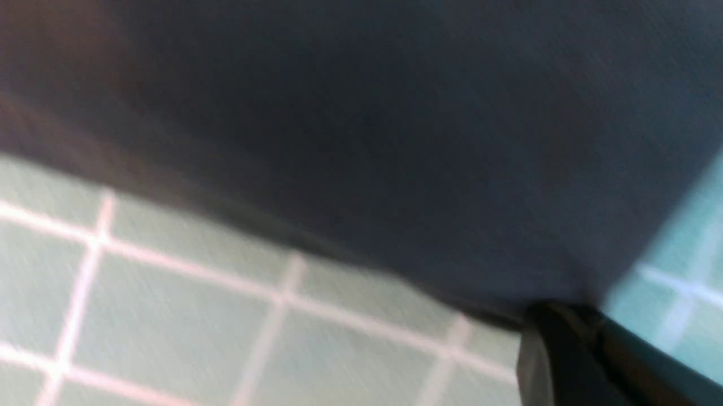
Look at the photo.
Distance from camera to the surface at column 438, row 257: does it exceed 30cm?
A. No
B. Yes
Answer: A
